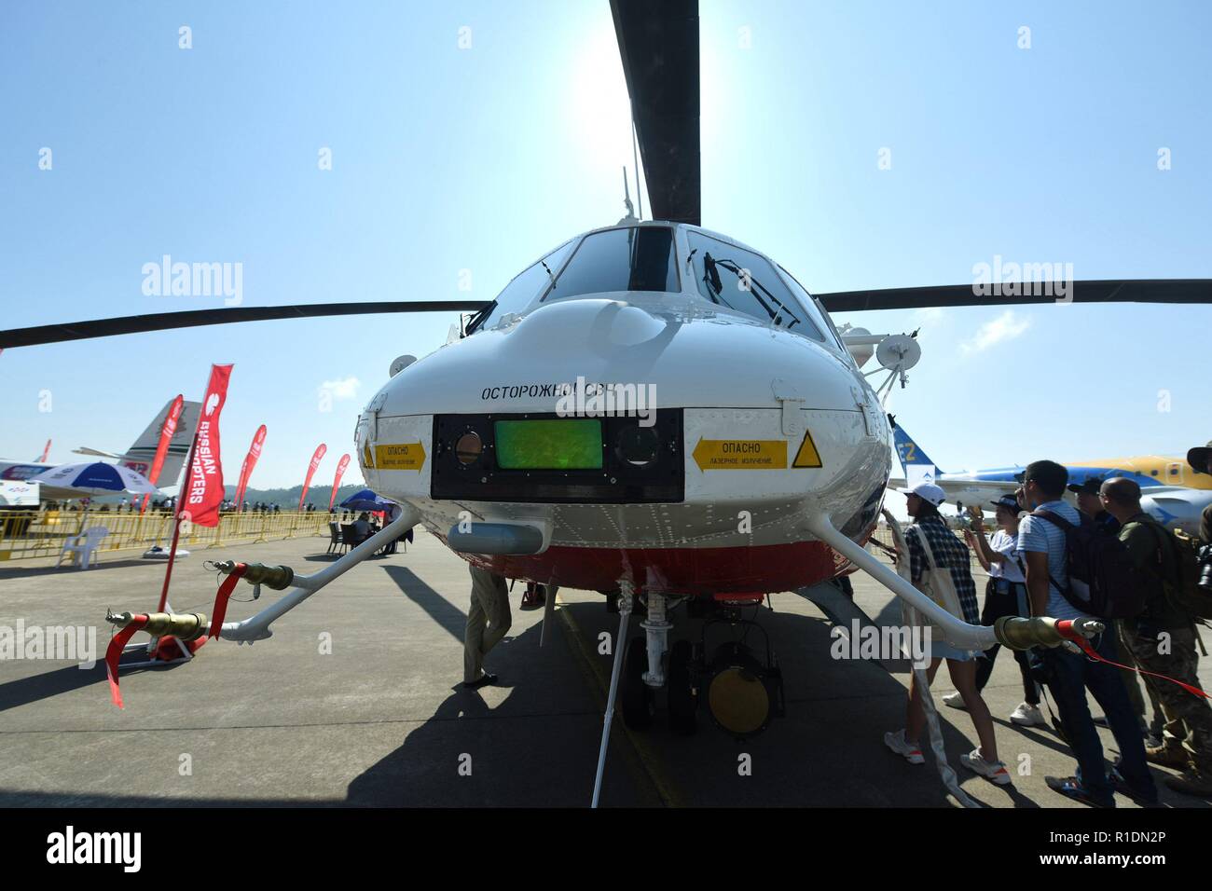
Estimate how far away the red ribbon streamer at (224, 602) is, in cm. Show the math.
Edges: (237, 564), (209, 637)
True size ≈ 28.6 cm
Size in the image = √((237 - 209)² + (637 - 564)²) = 78 px
Focal length ≈ 530 px
Distance from the camera = focal length × true size / size in the image = 530 × 28.6 / 78 = 194.3 cm
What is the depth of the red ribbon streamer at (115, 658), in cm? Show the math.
Edges: (139, 614), (113, 705)
True size ≈ 30.8 cm
Size in the image = √((139 - 113)² + (705 - 614)²) = 95 px
Distance from the camera = focal length × true size / size in the image = 530 × 30.8 / 95 = 171.8 cm
